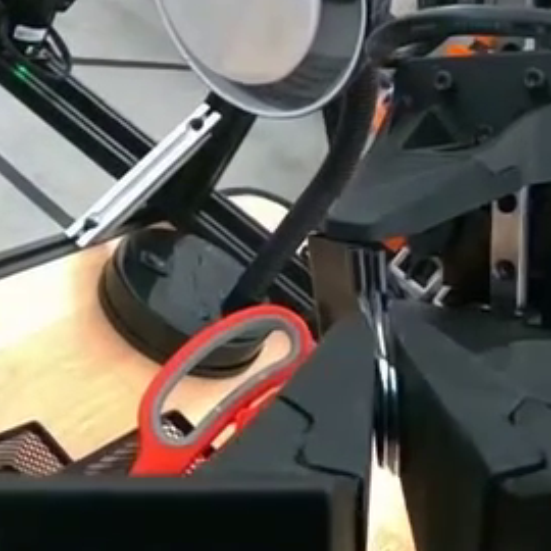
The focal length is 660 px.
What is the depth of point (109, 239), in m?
0.502
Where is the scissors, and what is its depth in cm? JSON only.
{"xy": [170, 456], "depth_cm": 22.4}
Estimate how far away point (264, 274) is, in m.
0.466
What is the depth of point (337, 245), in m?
0.130
